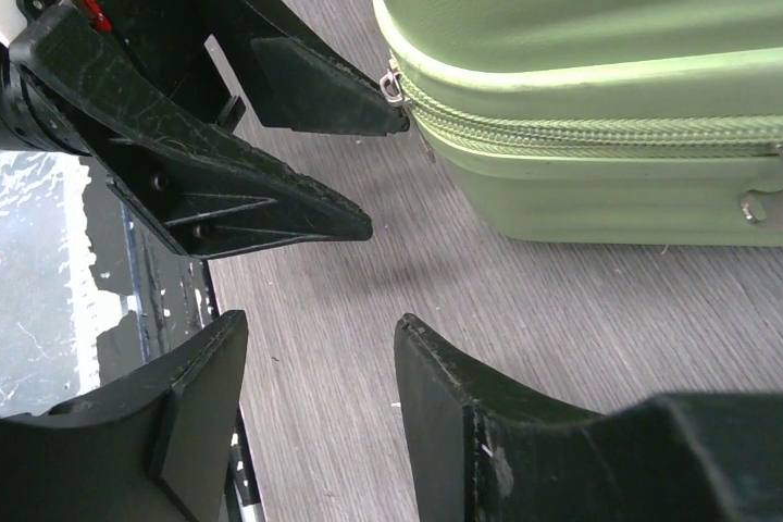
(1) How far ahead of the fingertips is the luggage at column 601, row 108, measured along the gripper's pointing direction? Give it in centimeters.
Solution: roughly 0.9 centimeters
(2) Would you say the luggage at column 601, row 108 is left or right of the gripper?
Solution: right
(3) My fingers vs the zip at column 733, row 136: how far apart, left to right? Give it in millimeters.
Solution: right: 85 millimeters
